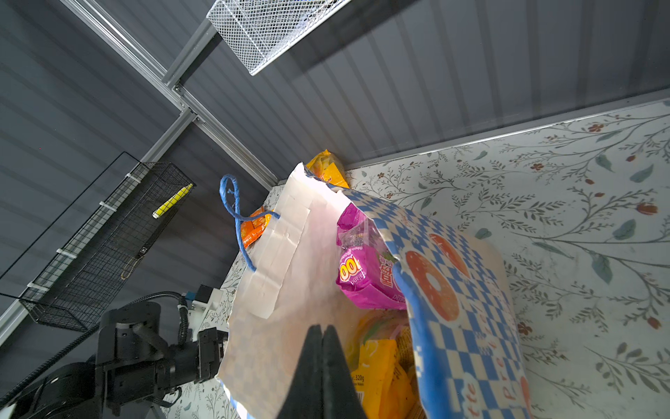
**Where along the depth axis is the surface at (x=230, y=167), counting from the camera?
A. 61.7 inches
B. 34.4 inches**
B

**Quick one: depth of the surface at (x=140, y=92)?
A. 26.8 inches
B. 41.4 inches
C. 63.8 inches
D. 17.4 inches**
A

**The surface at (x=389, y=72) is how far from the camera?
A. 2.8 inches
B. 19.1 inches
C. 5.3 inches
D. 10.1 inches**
B

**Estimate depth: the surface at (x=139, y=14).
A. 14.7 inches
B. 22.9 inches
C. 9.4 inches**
B

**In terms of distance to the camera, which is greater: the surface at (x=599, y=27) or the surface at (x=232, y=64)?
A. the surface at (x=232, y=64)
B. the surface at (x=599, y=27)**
A

